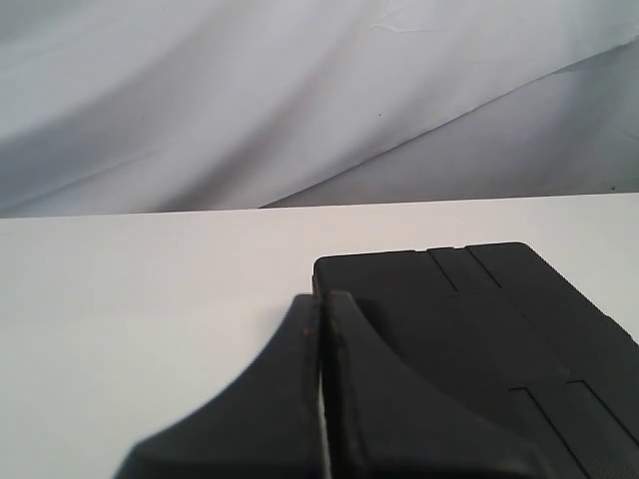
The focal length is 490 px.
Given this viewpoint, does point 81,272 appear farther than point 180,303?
Yes

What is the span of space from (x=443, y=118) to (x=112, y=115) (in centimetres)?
58.7

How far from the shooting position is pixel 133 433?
0.356m

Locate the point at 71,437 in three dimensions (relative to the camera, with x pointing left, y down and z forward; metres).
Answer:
(0.176, 0.157, 0.354)

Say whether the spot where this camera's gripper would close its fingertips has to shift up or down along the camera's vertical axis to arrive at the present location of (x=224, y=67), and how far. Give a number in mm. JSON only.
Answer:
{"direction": "up", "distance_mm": 283}

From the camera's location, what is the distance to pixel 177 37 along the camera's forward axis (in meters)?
0.796

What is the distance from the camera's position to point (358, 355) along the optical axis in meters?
0.086

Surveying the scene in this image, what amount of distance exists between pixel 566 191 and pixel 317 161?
526 millimetres

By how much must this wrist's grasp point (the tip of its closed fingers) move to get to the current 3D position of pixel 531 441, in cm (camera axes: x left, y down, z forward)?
(-11.6, 9.1, 15.2)

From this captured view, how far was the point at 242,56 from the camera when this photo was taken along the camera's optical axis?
2.686 ft

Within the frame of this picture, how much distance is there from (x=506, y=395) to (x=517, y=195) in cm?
79.2

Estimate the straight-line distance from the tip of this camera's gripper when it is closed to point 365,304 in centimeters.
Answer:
27.5

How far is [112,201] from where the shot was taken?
2.989 feet

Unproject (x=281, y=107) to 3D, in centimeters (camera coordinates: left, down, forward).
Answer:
(6.5, -19.4, 86.5)

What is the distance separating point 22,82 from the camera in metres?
0.800

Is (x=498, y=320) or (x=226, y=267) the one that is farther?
(x=226, y=267)

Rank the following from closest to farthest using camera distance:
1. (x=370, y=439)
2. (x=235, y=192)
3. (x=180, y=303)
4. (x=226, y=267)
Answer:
(x=370, y=439)
(x=180, y=303)
(x=226, y=267)
(x=235, y=192)

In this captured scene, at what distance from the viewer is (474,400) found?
299 millimetres

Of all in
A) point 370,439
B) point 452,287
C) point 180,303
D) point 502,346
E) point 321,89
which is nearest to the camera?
point 370,439

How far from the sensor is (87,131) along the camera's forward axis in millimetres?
844

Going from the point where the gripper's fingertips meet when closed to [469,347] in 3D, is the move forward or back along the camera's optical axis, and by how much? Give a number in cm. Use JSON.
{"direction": "forward", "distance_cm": 22.2}

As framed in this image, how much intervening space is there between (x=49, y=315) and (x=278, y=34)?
1.802 ft

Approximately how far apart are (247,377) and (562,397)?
0.936ft

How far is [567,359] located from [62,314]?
44.5cm

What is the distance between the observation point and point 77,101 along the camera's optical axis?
0.820m

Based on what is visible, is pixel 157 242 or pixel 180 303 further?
pixel 157 242

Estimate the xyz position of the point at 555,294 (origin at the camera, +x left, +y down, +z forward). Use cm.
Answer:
(-19.2, 6.3, 40.1)
